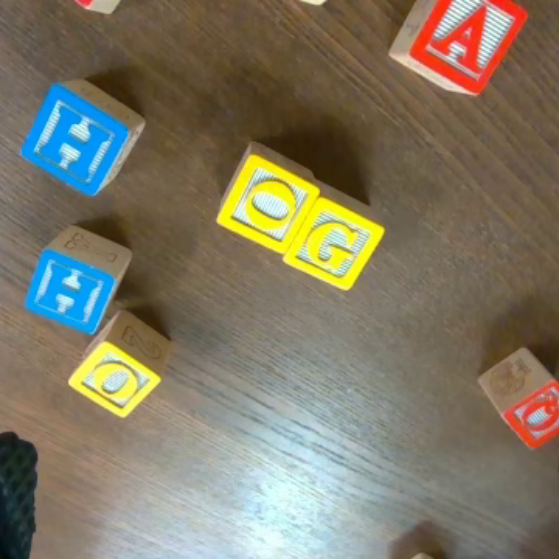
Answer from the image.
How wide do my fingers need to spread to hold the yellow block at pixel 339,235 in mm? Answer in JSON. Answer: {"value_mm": 31}
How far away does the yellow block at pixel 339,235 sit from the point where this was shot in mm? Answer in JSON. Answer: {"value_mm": 199}
